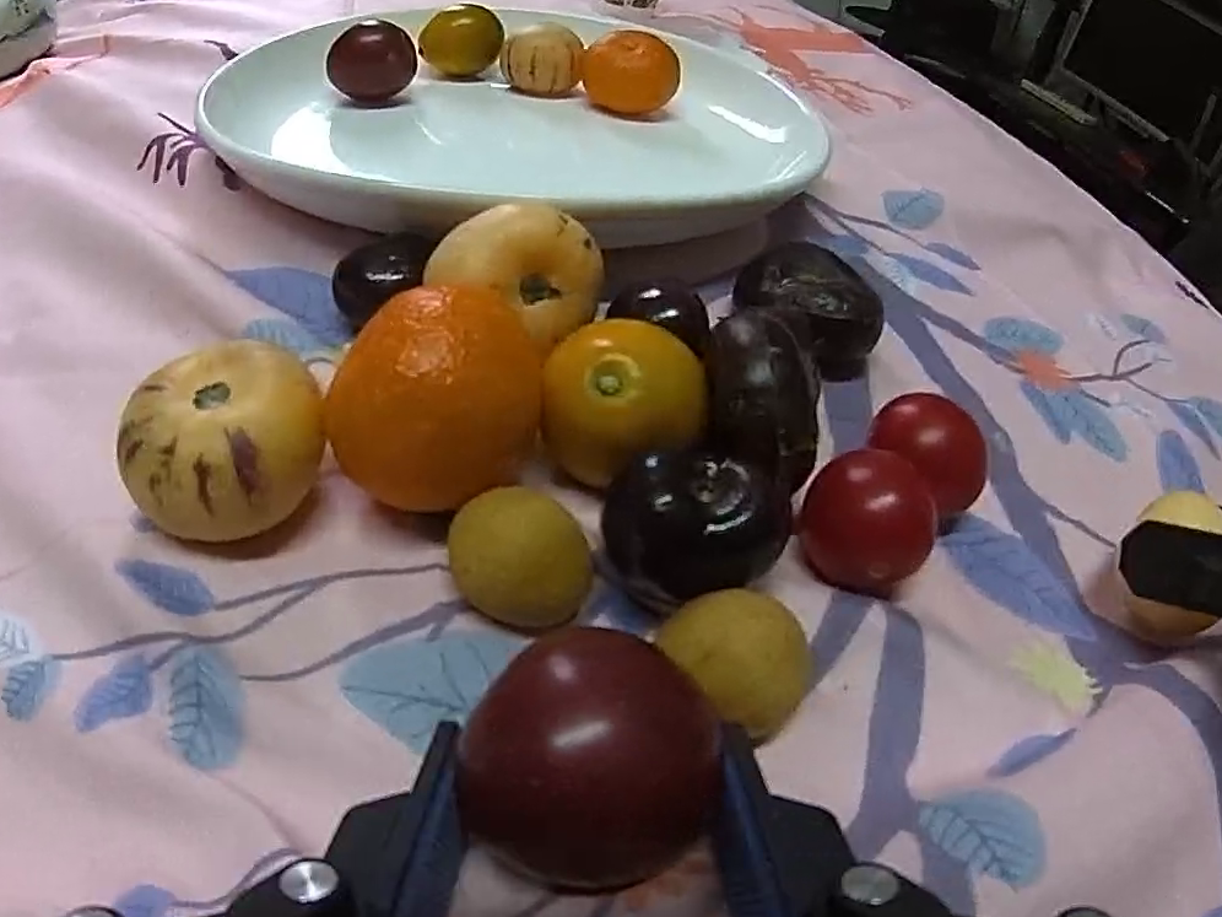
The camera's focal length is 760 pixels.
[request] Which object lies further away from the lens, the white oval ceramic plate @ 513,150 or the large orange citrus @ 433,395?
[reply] white oval ceramic plate
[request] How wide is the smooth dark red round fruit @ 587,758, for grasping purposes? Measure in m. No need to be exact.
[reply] 0.04
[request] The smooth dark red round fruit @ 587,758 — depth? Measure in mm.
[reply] 98
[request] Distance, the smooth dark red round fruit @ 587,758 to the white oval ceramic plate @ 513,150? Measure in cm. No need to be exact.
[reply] 25
